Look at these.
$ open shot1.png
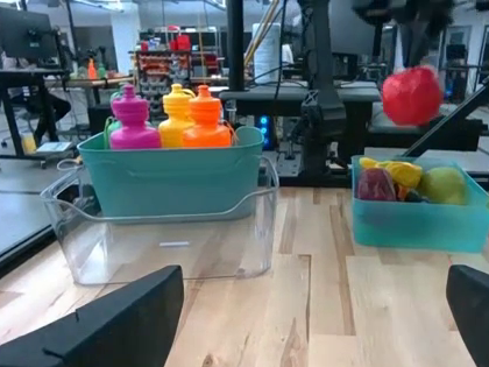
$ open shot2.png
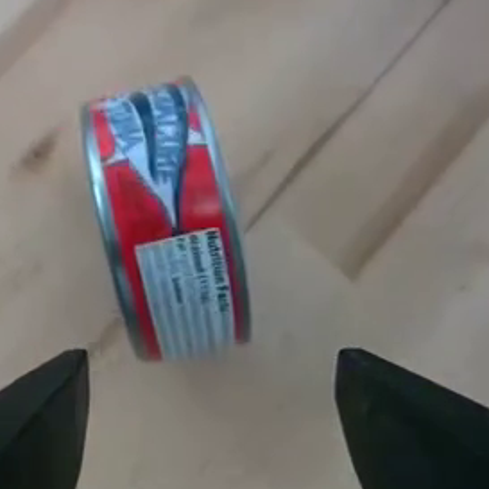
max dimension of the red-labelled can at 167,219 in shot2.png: 7.4 cm
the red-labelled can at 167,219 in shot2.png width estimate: 3.4 cm
